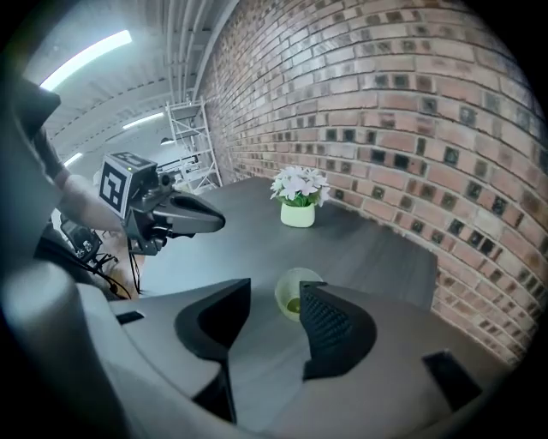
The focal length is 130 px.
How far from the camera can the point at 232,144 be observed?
4.210 feet

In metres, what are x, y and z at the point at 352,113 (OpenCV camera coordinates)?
(0.265, -0.348, 0.331)

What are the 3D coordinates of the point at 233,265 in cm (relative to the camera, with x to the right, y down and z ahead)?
(-11.5, 13.9, 34.0)

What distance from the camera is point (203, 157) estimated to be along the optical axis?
300.8cm

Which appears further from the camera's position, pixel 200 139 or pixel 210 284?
pixel 200 139

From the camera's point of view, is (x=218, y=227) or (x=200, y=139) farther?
(x=200, y=139)

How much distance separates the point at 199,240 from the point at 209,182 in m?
2.53

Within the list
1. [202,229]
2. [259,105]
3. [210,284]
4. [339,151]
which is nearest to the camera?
[202,229]

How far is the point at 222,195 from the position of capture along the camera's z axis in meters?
0.78

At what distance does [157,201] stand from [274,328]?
0.30 meters

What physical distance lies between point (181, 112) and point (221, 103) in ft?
4.41

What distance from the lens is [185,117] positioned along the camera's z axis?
195.7cm

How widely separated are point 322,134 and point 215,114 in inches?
67.33

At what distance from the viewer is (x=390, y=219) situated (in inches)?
14.64

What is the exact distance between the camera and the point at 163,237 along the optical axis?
17.0 cm

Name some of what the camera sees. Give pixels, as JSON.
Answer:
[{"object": "cup", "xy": [295, 294]}]

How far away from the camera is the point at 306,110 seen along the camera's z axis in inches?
18.27

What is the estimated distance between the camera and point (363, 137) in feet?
1.13
